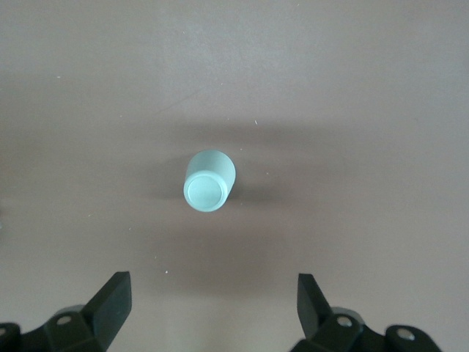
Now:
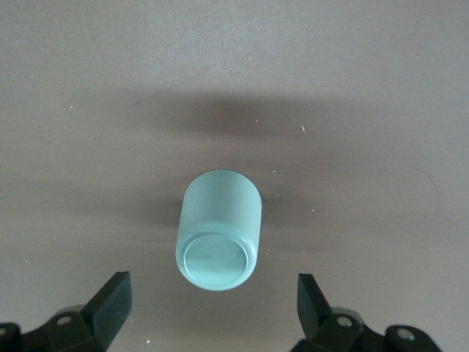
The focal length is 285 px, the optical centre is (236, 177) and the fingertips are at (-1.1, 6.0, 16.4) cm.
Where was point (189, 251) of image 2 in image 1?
[190, 187]
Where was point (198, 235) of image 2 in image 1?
[195, 177]
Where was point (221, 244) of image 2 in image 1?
[208, 182]
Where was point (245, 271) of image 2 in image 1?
[221, 198]
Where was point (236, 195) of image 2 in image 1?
[218, 160]
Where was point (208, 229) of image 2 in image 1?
[200, 174]
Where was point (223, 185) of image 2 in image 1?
[211, 155]
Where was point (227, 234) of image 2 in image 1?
[211, 177]
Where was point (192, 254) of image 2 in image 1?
[192, 189]
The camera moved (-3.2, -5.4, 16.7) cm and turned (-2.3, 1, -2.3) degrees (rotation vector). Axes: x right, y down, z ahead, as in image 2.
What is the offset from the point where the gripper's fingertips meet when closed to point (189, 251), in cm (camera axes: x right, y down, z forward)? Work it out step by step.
In image 1: (190, 187)
Lens distortion: small
Corrected for the turn = (190, 187) rotated by (2.3, -1, 2.3) degrees = (185, 174)
Parallax in y = 174 - 251 = -77 px
Pixels from centre = 174 - 177 = -3 px
Depth = (focal length × move down - pixels from centre × move ahead) / parallax = (285 × (-5.4) - (-3) × 16.7) / (-77) = (-1539 - (-50.1)) / (-77) = -1488.9 / (-77) = 19.3 cm
Right of the camera = (x - centre x) × depth / focal length = (189 - 236) × 19.3 / 285 = -3.2 cm
Down from the camera = (y - centre y) × depth / focal length = (251 - 177) × 19.3 / 285 = 5.0 cm
Offset = (right, down, depth) - fingertips = (-3.2, 5.0, 19.3) - (-1.1, 6.0, 16.4) = (-2.1, -1.0, 2.9) cm
Between the fingers? no
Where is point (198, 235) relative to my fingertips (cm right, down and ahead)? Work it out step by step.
In image 1: (195, 177)
Lens distortion: small
Corrected for the turn = (195, 177) rotated by (2.3, -1, 2.3) degrees = (190, 164)
Parallax in y = 164 - 235 = -71 px
Pixels from centre = 164 - 177 = -13 px
Depth = (focal length × move down - pixels from centre × move ahead) / parallax = (285 × (-5.4) - (-13) × 16.7) / (-71) = (-1539 - (-217.1)) / (-71) = -1321.9 / (-71) = 18.6 cm
Right of the camera = (x - centre x) × depth / focal length = (198 - 236) × 18.6 / 285 = -2.5 cm
Down from the camera = (y - centre y) × depth / focal length = (235 - 177) × 18.6 / 285 = 3.8 cm
Offset = (right, down, depth) - fingertips = (-2.5, 3.8, 18.6) - (-1.1, 6.0, 16.4) = (-1.4, -2.2, 2.2) cm
Between the fingers? no
